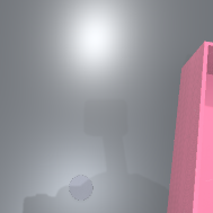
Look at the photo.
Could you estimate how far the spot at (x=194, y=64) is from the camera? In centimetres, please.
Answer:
21.6 centimetres
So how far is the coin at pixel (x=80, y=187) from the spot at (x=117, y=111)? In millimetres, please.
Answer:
80 millimetres
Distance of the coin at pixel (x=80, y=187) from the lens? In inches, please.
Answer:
7.6 inches
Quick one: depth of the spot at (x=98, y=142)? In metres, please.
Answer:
0.212 metres
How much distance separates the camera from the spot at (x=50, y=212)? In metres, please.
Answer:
0.186 metres
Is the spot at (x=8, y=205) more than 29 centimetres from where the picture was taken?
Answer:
No
